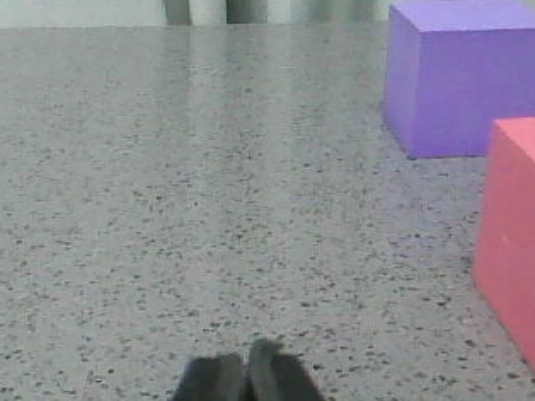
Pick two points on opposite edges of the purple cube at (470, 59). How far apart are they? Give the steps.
Actual size ≈ 7.6 cm
Edges: (470, 0), (470, 154)
Size in the image = 154 - 0 = 154 px
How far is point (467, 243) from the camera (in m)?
0.315
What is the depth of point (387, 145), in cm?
40.4
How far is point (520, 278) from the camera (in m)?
0.250
